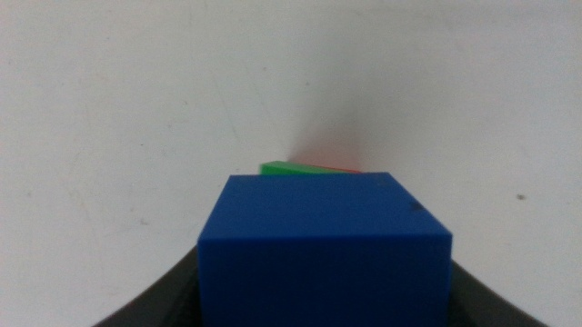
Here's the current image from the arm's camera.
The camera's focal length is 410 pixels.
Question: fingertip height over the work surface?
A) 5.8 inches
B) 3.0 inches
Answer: A) 5.8 inches

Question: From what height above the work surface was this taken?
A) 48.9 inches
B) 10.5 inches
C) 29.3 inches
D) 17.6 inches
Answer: B) 10.5 inches

